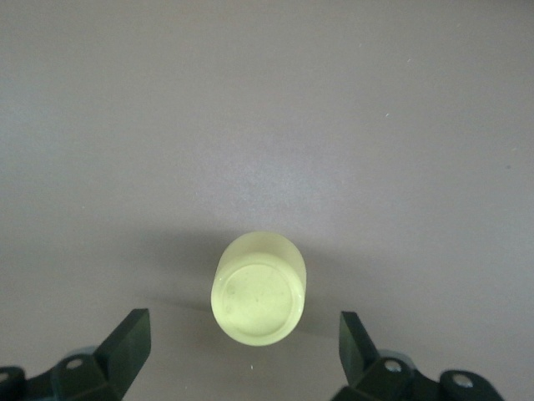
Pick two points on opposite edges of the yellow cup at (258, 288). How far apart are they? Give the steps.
Actual size ≈ 5.6 cm
Endpoints: (213, 282), (305, 295)
Size in the image = √((305 − 213)² + (295 − 282)²) = 93 px
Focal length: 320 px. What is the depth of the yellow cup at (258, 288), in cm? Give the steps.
Distance from the camera = focal length × actual size ÷ size in the image = 320 × 5.6 ÷ 93 = 19.3 cm
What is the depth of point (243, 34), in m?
0.29
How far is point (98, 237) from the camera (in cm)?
27.7
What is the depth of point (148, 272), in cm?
27.5
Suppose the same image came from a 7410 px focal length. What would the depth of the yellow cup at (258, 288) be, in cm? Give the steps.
Distance from the camera = focal length × actual size ÷ size in the image = 7410 × 5.6 ÷ 93 = 446.2 cm
